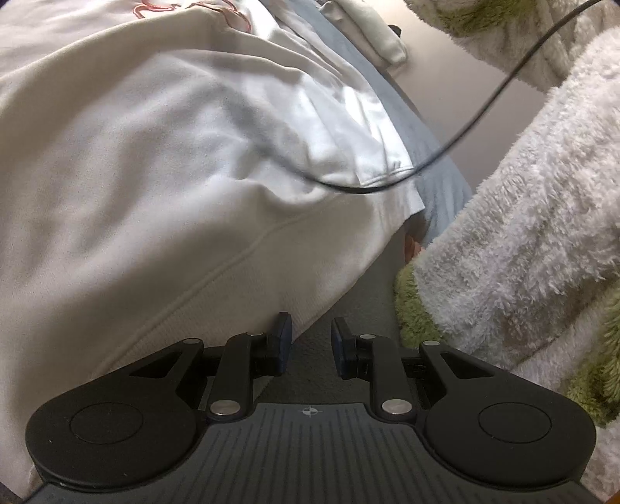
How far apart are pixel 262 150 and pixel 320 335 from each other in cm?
12.5

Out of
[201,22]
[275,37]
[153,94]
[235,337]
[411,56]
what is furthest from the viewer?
[411,56]

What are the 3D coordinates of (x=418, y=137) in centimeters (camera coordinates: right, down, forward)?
(22.5, -24.8, 54.7)

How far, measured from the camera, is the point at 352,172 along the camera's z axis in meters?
0.247

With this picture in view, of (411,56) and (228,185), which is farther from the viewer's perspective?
(411,56)

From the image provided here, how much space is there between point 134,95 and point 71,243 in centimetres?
9.1

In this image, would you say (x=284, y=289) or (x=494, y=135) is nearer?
(x=284, y=289)

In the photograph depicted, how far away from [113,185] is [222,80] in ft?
0.401

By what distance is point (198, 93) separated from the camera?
0.153 meters

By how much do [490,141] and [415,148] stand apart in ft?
3.487

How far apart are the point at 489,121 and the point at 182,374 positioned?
1.607 m

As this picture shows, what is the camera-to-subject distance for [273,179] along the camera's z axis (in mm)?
174

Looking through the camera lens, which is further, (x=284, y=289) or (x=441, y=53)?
(x=441, y=53)

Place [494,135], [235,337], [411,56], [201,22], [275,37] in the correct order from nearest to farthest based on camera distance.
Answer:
[235,337]
[201,22]
[275,37]
[494,135]
[411,56]

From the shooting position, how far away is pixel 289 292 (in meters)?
0.158

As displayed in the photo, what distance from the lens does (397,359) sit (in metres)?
0.084

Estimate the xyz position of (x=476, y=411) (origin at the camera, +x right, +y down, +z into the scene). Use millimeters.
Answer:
(39, 38, 54)

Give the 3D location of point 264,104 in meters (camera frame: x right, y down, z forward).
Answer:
(-0.036, -0.114, 0.196)

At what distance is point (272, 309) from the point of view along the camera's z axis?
0.147 meters

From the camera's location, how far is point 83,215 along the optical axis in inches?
3.44

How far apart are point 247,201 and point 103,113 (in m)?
0.092

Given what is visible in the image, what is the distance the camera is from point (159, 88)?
13.2cm

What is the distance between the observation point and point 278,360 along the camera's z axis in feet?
0.319
